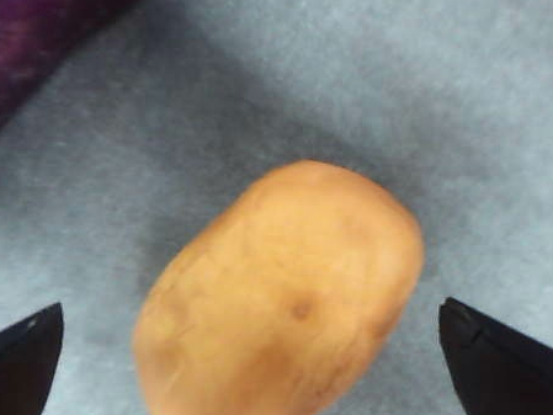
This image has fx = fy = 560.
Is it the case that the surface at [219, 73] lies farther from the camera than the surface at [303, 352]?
yes
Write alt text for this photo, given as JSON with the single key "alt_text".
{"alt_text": "A yellowish-brown potato on a grey surface between two dark gripper tips, with part of a purple object in the top left corner"}
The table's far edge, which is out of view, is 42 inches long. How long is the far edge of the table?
42 inches
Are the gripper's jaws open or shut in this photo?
The jaws are open, with a wide gap between them.
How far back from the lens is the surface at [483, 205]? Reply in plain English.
From the viewpoint of this photo, the surface at [483, 205] is 175 millimetres away.
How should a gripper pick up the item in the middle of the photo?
Close the jaws gently around its narrower sides so that it doesn't get bruised or slip.
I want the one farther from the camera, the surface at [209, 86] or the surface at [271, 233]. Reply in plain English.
Between the surface at [209, 86] and the surface at [271, 233], the more distant from the lens is the surface at [209, 86].
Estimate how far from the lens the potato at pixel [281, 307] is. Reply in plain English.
From the lens, the potato at pixel [281, 307] is about 132 millimetres away.
